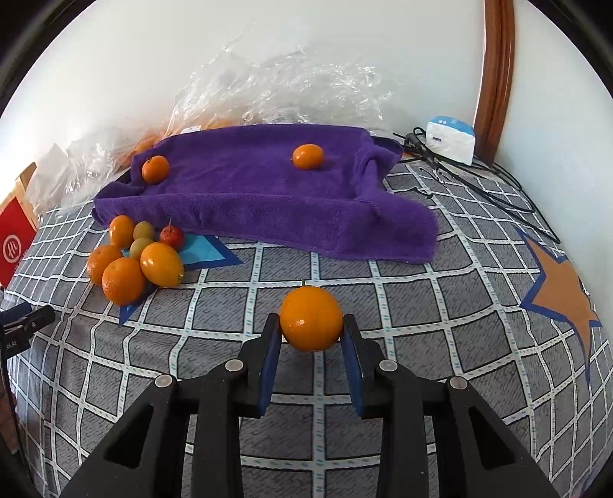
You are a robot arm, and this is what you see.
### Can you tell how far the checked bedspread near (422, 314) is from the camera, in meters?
0.139 meters.

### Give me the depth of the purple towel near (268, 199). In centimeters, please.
16.8 centimeters.

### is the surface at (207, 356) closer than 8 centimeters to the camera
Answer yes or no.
No.

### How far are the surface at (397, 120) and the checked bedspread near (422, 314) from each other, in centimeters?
45.9 centimeters.

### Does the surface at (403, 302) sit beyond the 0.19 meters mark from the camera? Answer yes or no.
No.

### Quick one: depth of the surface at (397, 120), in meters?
0.426 meters.

